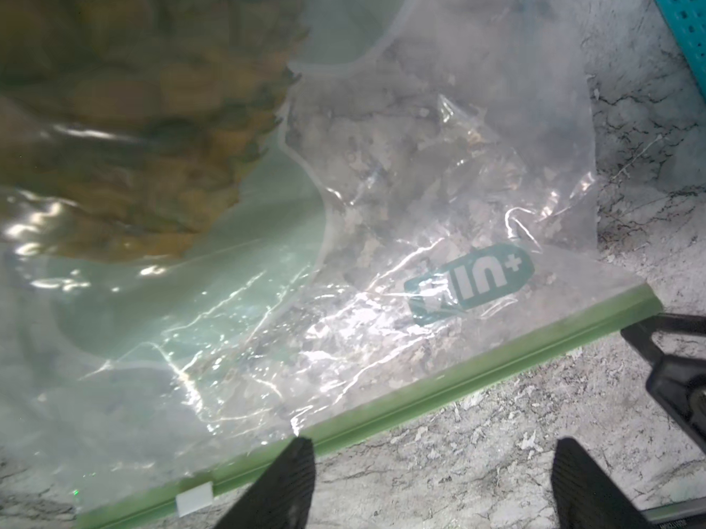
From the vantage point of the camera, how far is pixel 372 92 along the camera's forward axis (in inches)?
7.23

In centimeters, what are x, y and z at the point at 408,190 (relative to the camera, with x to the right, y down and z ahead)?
(3.3, -4.0, 20.1)

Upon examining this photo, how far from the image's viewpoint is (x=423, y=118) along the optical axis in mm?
190

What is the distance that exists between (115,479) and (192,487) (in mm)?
38

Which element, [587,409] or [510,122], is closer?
[510,122]

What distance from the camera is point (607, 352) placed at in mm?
264

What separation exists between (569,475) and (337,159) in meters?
0.161

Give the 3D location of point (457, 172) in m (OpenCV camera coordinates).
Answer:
(0.062, -0.051, 0.201)

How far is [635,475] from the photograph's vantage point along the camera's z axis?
319 millimetres

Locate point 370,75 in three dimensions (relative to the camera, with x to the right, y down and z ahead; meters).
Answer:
(0.010, -0.090, 0.181)

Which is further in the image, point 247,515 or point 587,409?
point 587,409

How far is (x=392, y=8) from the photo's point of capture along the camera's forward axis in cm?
17.3

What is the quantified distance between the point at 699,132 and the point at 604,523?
12.15 inches

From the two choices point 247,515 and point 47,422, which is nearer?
point 247,515

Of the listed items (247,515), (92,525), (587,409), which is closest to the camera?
(247,515)

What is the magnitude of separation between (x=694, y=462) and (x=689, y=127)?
349 mm

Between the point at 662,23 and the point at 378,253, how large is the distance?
0.780 ft

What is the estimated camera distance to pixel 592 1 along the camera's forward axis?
18.7 centimetres

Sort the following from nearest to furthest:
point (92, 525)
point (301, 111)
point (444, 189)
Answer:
point (301, 111)
point (444, 189)
point (92, 525)

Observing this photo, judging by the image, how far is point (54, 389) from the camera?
0.204m

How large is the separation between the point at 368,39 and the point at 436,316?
0.153m

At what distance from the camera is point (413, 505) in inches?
10.75

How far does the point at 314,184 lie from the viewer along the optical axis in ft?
0.633
